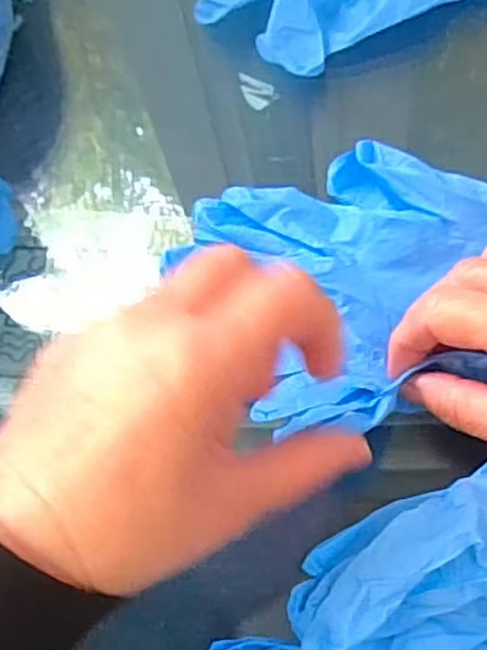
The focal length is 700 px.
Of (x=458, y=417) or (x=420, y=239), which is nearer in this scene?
(x=458, y=417)

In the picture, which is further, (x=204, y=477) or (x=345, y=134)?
(x=345, y=134)

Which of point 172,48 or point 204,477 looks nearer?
point 204,477

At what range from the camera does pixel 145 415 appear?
19.7cm

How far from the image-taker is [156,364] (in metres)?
0.20

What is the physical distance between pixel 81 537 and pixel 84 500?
0.40 inches

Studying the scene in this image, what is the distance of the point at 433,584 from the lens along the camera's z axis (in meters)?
0.24

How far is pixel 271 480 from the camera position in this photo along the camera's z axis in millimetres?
226

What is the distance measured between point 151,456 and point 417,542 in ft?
0.34

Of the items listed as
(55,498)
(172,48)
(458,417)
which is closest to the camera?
(55,498)

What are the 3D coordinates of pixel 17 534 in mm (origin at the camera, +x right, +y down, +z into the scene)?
(-60, 57, 190)

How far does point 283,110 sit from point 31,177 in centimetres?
44.0

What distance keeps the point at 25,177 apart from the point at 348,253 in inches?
8.88

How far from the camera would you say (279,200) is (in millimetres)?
353

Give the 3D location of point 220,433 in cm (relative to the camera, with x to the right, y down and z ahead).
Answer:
(-0.7, 3.5, 22.3)

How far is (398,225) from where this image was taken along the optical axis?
33.3 cm

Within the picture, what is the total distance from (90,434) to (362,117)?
28.22 inches

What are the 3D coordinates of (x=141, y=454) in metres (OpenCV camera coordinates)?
(-0.028, 0.036, 0.196)

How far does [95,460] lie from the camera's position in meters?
0.20

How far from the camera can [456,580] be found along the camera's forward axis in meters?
0.23

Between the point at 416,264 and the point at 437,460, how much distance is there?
0.10 meters

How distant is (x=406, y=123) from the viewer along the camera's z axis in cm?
86.7

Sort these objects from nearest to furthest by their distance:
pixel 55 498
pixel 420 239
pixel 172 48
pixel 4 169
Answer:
pixel 55 498, pixel 420 239, pixel 4 169, pixel 172 48
